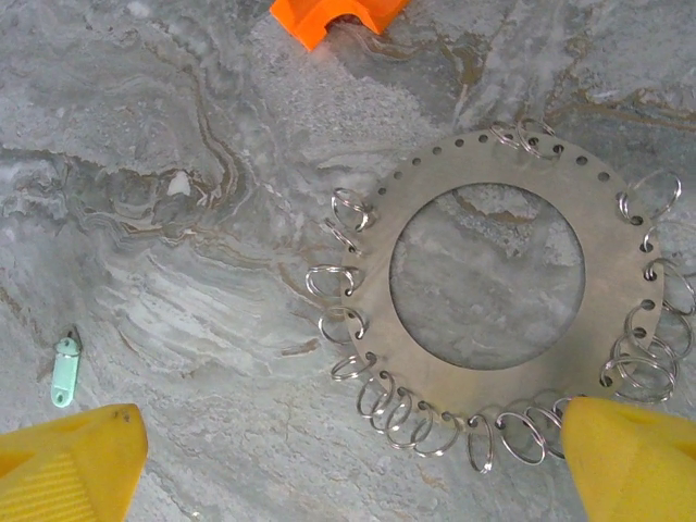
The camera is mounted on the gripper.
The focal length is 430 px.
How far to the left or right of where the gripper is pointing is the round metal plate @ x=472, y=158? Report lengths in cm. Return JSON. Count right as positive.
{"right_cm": 5.9}
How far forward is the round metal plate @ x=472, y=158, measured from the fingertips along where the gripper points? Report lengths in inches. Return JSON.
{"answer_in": 5.4}
